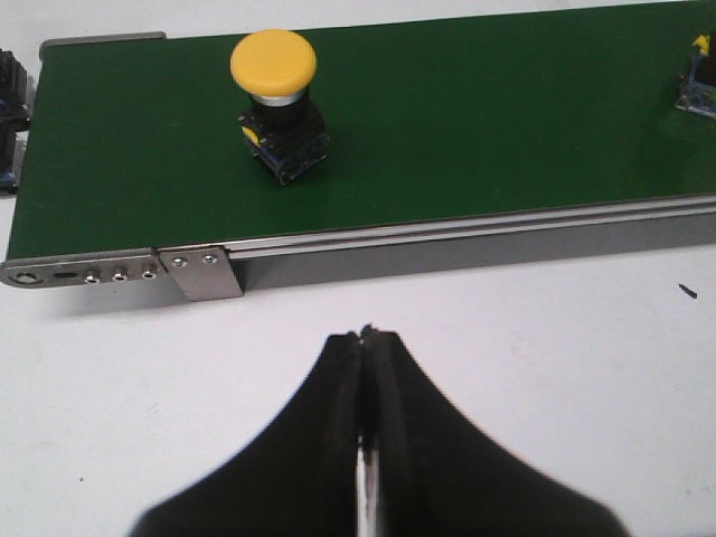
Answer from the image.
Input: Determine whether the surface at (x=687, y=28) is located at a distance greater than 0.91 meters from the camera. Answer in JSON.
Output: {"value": false}
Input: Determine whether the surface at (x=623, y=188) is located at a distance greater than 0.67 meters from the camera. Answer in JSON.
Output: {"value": false}
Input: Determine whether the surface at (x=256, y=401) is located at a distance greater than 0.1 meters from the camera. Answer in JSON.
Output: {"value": true}
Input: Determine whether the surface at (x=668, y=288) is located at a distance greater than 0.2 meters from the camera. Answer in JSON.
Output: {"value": true}
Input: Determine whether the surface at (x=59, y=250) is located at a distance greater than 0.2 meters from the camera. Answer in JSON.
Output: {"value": true}
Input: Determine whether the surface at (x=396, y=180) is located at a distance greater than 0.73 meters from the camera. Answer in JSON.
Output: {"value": false}
